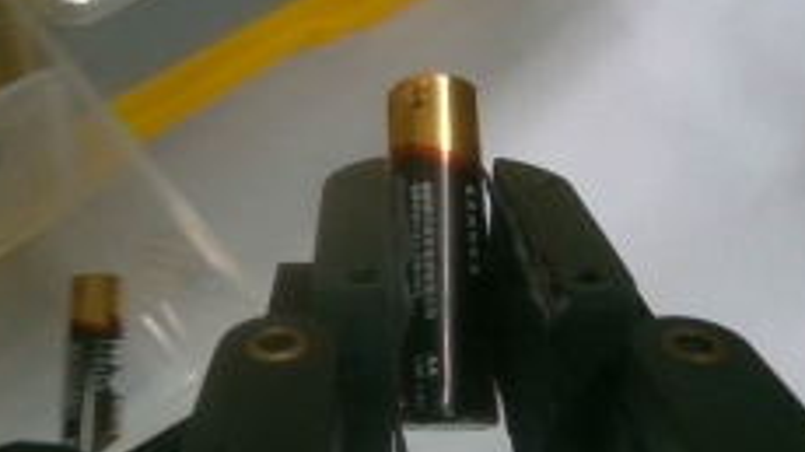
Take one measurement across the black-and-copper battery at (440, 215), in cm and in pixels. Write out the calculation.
Physical span: about 4.2 cm
Edge pixels: (436, 74), (447, 425)
Apparent span = sqrt((447 - 436)^2 + (425 - 74)^2) = 351 px
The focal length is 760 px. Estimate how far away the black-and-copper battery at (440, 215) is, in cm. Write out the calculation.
Distance = focal length * physical span / apparent span = 760 * 4.2 / 351 = 9.1 cm
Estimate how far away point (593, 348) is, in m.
0.073
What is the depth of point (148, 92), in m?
0.239
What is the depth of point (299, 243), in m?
0.257
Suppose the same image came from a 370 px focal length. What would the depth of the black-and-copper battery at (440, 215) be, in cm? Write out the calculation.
Distance = focal length * physical span / apparent span = 370 * 4.2 / 351 = 4.4 cm
